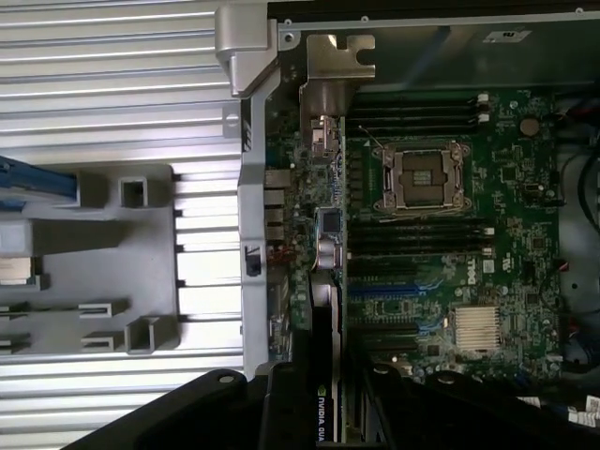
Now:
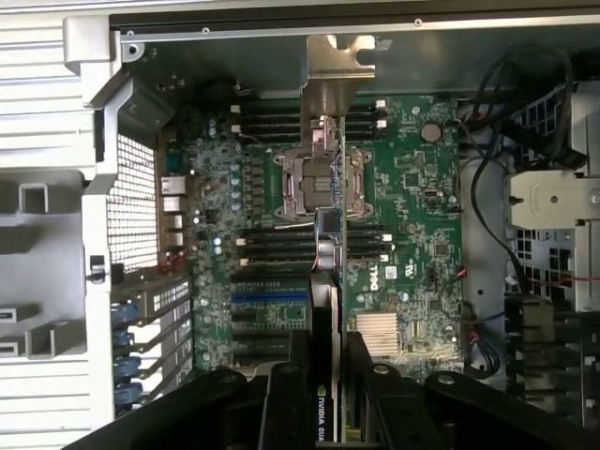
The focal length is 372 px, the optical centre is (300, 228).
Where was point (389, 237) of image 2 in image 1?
[492, 231]
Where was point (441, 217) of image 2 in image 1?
[538, 211]
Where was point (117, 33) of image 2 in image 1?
[273, 21]
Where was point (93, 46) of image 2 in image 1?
[249, 34]
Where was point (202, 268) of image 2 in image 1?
[300, 263]
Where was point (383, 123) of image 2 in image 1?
[486, 117]
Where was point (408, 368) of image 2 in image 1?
[505, 362]
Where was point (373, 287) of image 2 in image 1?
[470, 281]
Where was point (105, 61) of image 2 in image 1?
[261, 49]
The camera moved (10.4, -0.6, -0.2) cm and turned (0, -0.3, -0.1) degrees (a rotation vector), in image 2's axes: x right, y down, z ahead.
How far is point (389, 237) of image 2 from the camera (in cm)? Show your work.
Same point in image 1: (492, 231)
Lens distortion: small
With the camera's turn undone = (492, 231) rotated by (0, 0.3, 0.1) degrees = (494, 231)
Parallax in x = 494 - 389 = 105 px
Pixels from centre = 494 - 300 = 194 px
Depth = (focal length × move right - pixels from centre × move ahead) / parallax = (372 × 10.4 - 194 × (-0.2)) / 105 = (3868.8 - (-38.8)) / 105 = 3907.6 / 105 = 37.2 cm
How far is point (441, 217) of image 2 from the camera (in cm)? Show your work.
Same point in image 1: (538, 211)
Lens distortion: small
With the camera's turn undone = (538, 211) rotated by (0, 0.3, 0.1) degrees = (541, 211)
Parallax in x = 541 - 441 = 100 px
Pixels from centre = 541 - 300 = 241 px
Depth = (focal length × move right - pixels from centre × move ahead) / parallax = (372 × 10.4 - 241 × (-0.2)) / 100 = (3868.8 - (-48.2)) / 100 = 3917 / 100 = 39.2 cm
